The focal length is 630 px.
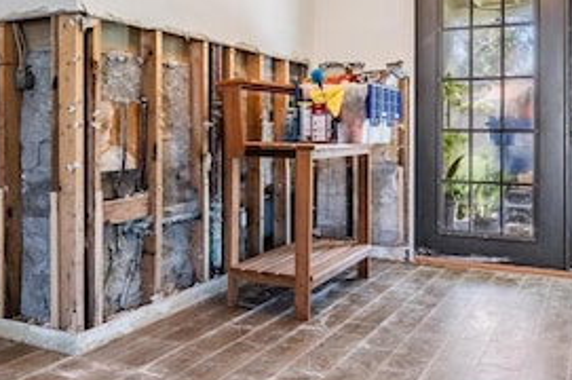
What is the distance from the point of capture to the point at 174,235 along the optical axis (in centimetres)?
346

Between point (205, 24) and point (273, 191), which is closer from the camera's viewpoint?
point (205, 24)

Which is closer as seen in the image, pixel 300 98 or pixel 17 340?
pixel 17 340

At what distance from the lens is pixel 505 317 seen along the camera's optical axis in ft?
11.2

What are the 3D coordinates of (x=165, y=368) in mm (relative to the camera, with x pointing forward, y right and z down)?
(2642, -498, 721)

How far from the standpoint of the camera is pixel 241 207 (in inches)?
157

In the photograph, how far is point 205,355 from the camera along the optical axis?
280cm

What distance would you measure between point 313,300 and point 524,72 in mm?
2184

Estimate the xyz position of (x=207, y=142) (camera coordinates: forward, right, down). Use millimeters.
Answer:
(3576, -452, -280)

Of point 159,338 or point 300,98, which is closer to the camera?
point 159,338

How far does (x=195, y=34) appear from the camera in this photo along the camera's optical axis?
346 cm

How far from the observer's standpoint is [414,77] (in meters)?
4.67

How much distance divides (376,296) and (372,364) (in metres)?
1.10

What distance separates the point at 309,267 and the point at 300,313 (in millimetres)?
237

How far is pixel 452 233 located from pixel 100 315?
2.74m

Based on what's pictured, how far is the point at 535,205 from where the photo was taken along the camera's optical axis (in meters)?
4.41

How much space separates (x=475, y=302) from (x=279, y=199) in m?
1.45

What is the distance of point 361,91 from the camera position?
4.70 meters

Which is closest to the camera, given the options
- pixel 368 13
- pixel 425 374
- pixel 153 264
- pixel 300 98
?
pixel 425 374

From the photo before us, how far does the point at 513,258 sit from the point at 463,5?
183cm

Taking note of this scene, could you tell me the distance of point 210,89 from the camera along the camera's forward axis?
360 cm

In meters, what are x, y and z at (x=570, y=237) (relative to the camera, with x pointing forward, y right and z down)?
(4.33, 1.90, 0.30)

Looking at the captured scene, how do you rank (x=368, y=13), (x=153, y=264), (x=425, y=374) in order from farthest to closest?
(x=368, y=13)
(x=153, y=264)
(x=425, y=374)
